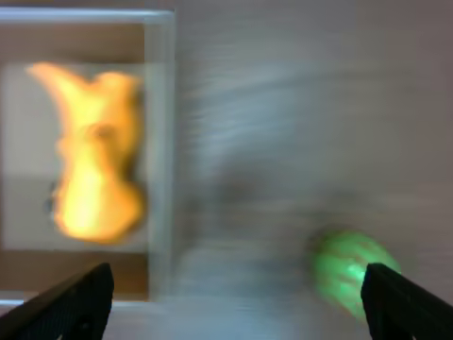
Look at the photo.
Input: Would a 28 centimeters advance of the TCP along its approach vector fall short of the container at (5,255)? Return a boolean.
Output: False
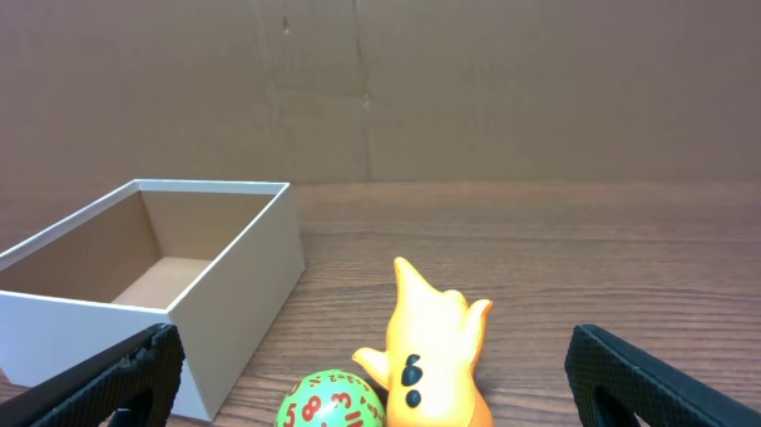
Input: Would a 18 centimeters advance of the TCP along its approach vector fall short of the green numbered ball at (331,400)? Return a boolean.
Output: False
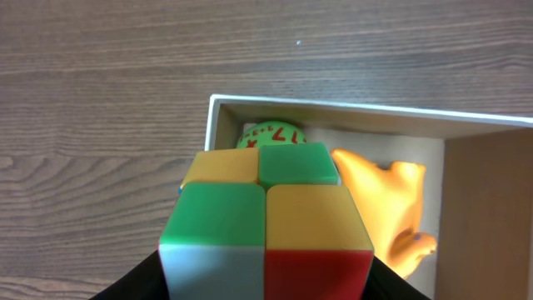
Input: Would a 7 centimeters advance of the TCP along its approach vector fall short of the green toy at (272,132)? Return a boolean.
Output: True
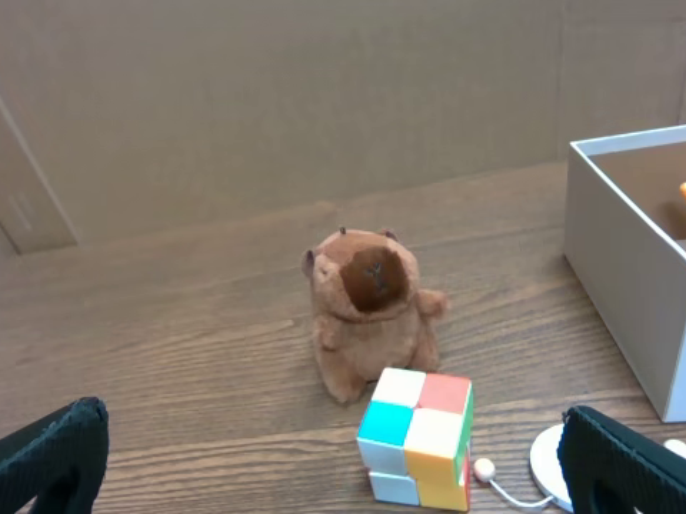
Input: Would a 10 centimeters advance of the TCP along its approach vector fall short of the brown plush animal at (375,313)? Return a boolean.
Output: True
